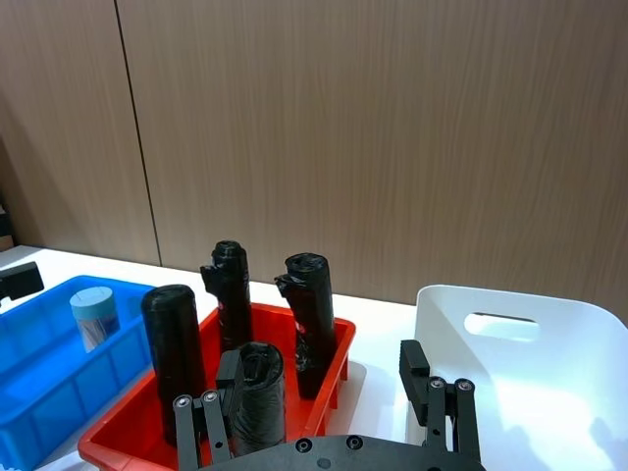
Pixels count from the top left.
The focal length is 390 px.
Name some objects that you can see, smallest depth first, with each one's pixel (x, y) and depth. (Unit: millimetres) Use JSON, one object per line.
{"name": "black plastic bag roll", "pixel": [259, 423], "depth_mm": 242}
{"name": "black plastic bag roll", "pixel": [169, 312], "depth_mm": 325}
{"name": "red plastic bin", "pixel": [129, 437], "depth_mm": 343}
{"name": "blue plastic bin", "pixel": [50, 387], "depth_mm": 359}
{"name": "black plastic bag roll", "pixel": [306, 287], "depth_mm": 385}
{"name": "white plastic bin", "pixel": [549, 376], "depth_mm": 429}
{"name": "black plastic bag roll", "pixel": [227, 278], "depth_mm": 432}

